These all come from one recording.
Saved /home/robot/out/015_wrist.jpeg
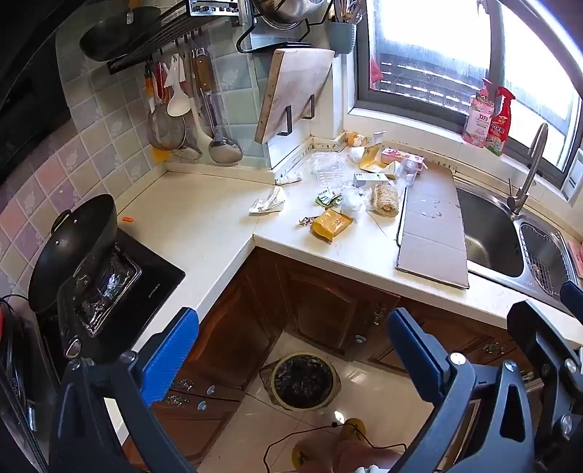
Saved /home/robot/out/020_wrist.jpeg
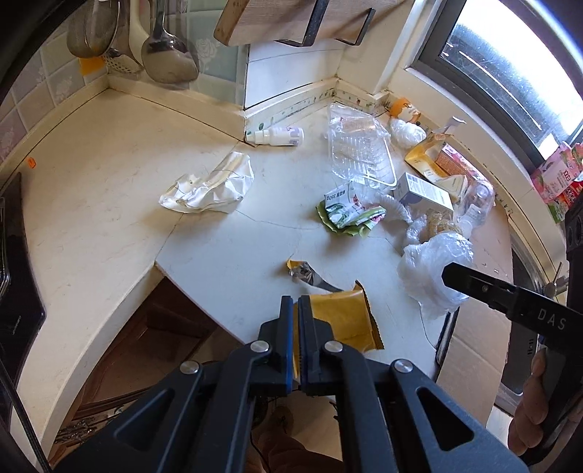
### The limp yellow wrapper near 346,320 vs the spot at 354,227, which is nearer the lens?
the limp yellow wrapper near 346,320

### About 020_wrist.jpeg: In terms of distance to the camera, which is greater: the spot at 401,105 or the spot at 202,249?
the spot at 401,105

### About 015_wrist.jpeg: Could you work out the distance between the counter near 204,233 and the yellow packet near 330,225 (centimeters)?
29.8 cm

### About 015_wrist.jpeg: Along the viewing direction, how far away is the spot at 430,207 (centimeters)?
49.5 cm

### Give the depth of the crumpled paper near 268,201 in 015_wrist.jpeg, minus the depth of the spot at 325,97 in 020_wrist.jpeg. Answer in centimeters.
15.8 cm

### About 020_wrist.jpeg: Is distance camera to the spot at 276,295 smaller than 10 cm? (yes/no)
no

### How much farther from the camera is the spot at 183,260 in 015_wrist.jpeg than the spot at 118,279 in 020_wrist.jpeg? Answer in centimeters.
29.5 cm

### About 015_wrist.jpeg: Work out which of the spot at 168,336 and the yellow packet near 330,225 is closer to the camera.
the spot at 168,336

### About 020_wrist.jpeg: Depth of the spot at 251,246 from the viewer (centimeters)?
21.3 cm

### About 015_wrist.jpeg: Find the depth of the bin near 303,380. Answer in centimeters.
78.0 cm

